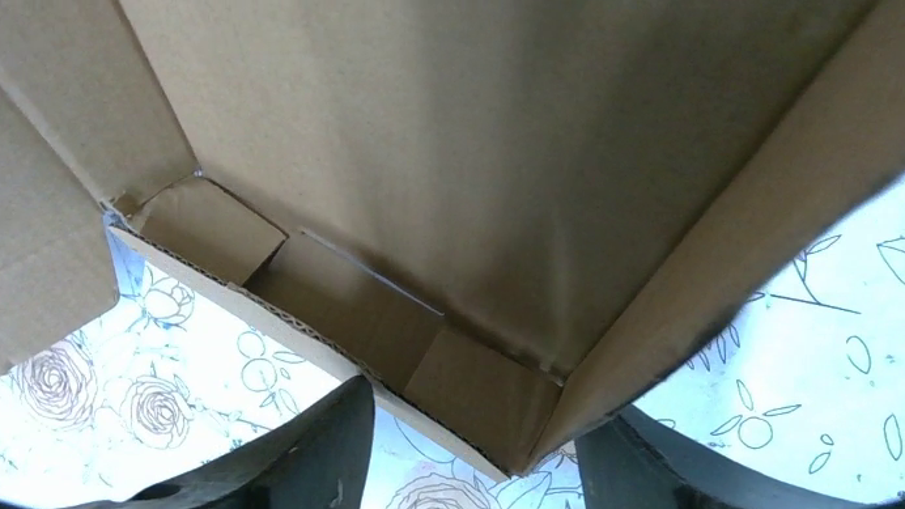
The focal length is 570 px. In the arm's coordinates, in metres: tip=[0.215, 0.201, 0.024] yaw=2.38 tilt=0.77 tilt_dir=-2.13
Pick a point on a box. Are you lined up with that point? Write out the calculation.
Box: pixel (487, 191)
Where the gripper would land if it went straight down: (471, 388)
Error right in the picture: about 0.010 m
Error up in the picture: about 0.048 m
Picture right, in the arm's axes = (cos(yaw), sin(yaw)) = (cos(2.38), sin(2.38)) = (-0.724, 0.690)
Picture up, in the arm's axes = (-sin(yaw), cos(yaw)) = (-0.690, -0.724)
Move = error right * picture right + error up * picture up = 0.010 * (-0.724, 0.690) + 0.048 * (-0.690, -0.724) = (-0.040, -0.028) m
Goal = tip + move = (0.215, 0.201) + (-0.040, -0.028) = (0.175, 0.173) m
Distance to move = sqrt((-0.040)^2 + (-0.028)^2) = 0.049 m
Lined up (within 0.02 m)? 0.049 >= 0.02, so no
